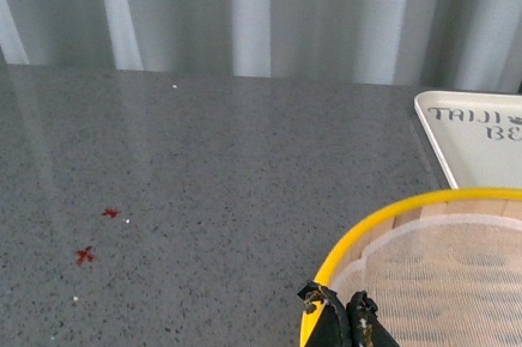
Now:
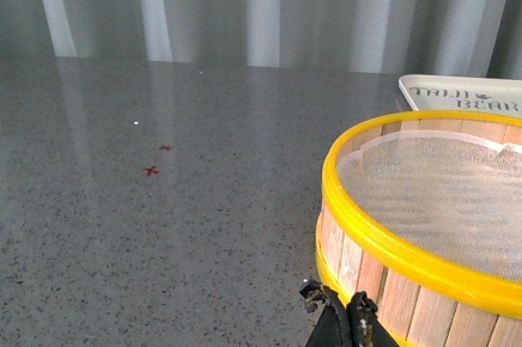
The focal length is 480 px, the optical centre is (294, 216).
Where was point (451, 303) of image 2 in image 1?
out of view
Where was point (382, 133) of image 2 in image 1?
[394, 225]
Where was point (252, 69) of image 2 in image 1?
[237, 80]
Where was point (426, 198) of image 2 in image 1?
[456, 332]
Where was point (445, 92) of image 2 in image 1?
[472, 115]
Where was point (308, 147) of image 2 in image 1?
[296, 208]
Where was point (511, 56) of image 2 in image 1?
out of view
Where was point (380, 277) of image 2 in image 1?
out of view
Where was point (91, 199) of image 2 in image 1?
out of view
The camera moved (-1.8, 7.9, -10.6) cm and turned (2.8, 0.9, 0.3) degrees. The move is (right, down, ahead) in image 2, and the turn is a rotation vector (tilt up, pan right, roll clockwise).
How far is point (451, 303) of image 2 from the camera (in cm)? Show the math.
In image 1: out of view, so can't triangulate
Depth ≈ 21.2 cm
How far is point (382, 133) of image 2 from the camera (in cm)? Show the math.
In image 1: (394, 225)
Lens distortion: small
Corrected for the turn = (394, 225) rotated by (-2.8, -0.9, -0.3) degrees = (386, 248)
Shift in y = 248 - 133 = 115 px
Pixels from centre = 248 - 216 = 32 px
Depth = (focal length · move down - pixels from centre · move ahead) / shift = (480 · 7.9 - 32 · (-10.6)) / 115 = (3792 - (-339.2)) / 115 = 4131.2 / 115 = 35.9 cm
